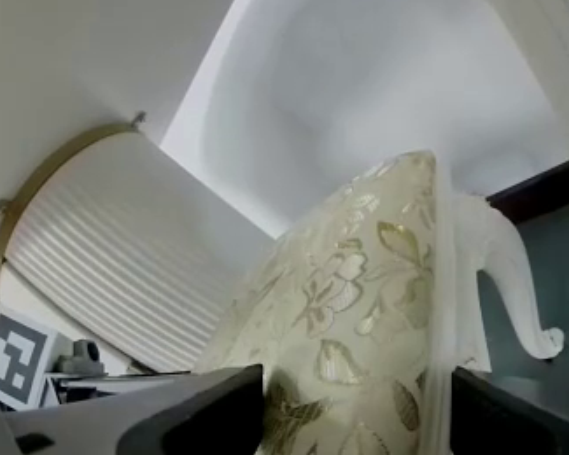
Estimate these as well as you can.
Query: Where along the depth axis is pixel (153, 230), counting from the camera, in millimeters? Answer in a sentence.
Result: Measured from the camera, pixel (153, 230) is 358 mm away.
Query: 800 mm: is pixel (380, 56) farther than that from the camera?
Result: No
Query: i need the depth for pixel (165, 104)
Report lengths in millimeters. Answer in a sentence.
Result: Pixel (165, 104) has a depth from the camera of 501 mm.
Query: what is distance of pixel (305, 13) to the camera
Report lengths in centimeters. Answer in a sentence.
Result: The estimated depth of pixel (305, 13) from the camera is 41.4 cm.
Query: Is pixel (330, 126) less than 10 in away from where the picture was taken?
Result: No
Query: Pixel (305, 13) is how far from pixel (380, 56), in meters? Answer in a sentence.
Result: Pixel (305, 13) lies at a distance from pixel (380, 56) of about 0.159 m.
